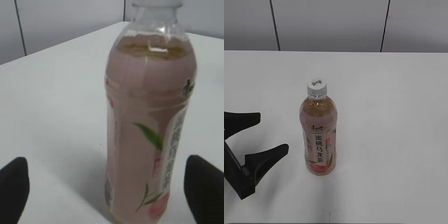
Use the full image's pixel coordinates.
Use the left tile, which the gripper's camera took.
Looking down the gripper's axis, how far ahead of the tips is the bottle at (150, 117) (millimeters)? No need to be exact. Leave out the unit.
35

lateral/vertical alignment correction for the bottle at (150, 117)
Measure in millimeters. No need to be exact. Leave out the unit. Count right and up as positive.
28, 16

